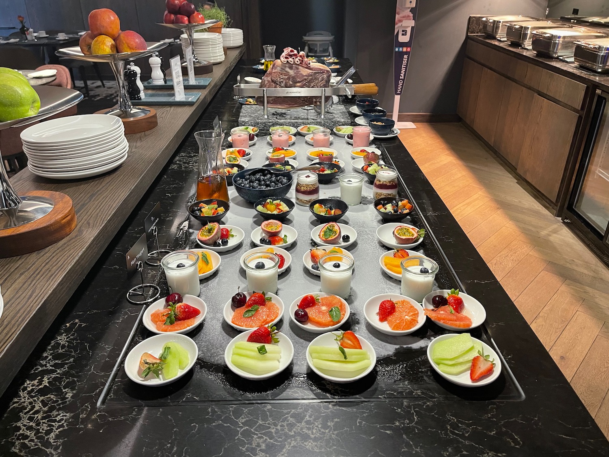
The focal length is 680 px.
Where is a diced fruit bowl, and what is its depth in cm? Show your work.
Pixel: (259, 357)
Edges: (224, 358), (293, 354)
Apparent size = √((293 − 224)² + (358 − 354)²) = 69 px
Actual size ≈ 12.7 cm
Depth = focal length × actual size / apparent size = 680 × 12.7 / 69 = 125.2 cm
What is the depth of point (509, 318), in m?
1.345
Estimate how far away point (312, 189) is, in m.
1.764
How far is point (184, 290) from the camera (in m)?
1.393
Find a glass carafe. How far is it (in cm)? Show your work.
Pixel: (210, 167)
Edges: (207, 130), (213, 198)
Apparent size = √((213 − 207)² + (198 − 130)²) = 68 px
Actual size ≈ 17.2 cm
Depth = focal length × actual size / apparent size = 680 × 17.2 / 68 = 172.0 cm
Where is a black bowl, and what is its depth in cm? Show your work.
Pixel: (262, 192)
Edges: (233, 186), (291, 184)
Apparent size = √((291 − 233)² + (186 − 184)²) = 58 px
Actual size ≈ 15.0 cm
Depth = focal length × actual size / apparent size = 680 × 15.0 / 58 = 175.9 cm
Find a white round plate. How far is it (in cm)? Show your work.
Pixel: (156, 351)
Edges: (125, 371), (195, 343)
Apparent size = √((195 − 125)² + (371 − 343)²) = 75 px
Actual size ≈ 14.0 cm
Depth = focal length × actual size / apparent size = 680 × 14.0 / 75 = 126.9 cm
